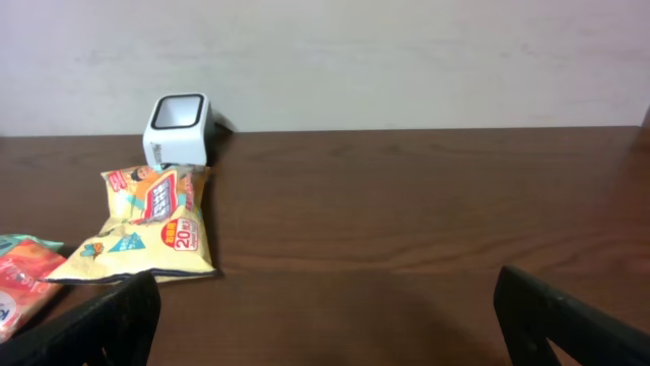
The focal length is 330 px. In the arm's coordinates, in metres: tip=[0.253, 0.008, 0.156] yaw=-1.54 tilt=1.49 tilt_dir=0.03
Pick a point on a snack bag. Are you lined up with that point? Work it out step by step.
Snack bag: pixel (30, 259)
Where the gripper would land if lowered straight down: below the picture
Offset right in the picture ≈ -0.262 m
Offset up in the picture ≈ 0.150 m
Picture right, in the arm's axes = (cos(yaw), sin(yaw)) = (cos(-1.54), sin(-1.54)) = (0.031, -1.000)
Picture up, in the arm's axes = (-sin(yaw), cos(yaw)) = (1.000, 0.031)
Move = offset right × picture right + offset up × picture up = -0.262 × (0.031, -1.000) + 0.150 × (1.000, 0.031) = (0.142, 0.267) m
Target = tip + move = (0.253, 0.008) + (0.142, 0.267) = (0.395, 0.275) m
Distance to move = √(0.142² + 0.267²) = 0.302 m
Lined up (within 0.02 m)? 0.302 ≥ 0.02, so no
